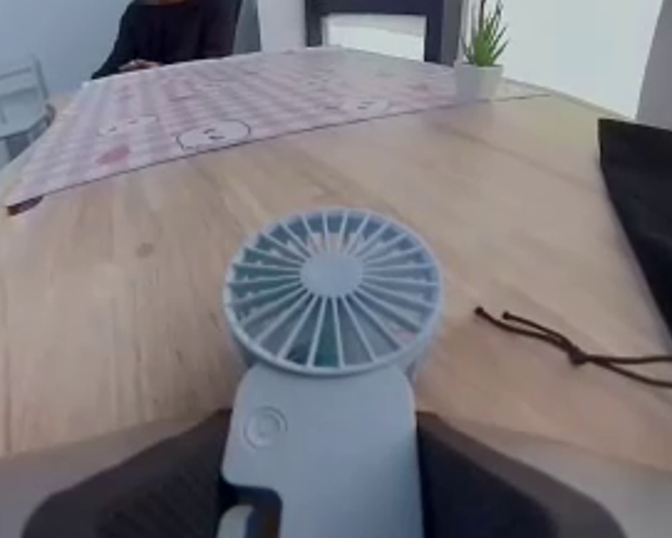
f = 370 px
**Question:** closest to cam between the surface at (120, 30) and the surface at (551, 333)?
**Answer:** The surface at (551, 333).

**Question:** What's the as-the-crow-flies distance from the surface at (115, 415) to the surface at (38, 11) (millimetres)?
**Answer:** ~2846 mm.

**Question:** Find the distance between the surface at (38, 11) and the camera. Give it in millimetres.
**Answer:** ~1632 mm.

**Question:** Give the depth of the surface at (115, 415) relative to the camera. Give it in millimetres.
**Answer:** ~122 mm.

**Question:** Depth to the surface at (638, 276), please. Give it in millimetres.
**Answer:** ~172 mm.

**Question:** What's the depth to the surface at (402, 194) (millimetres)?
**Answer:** ~249 mm.

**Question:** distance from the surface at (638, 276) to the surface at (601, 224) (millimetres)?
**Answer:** ~54 mm.

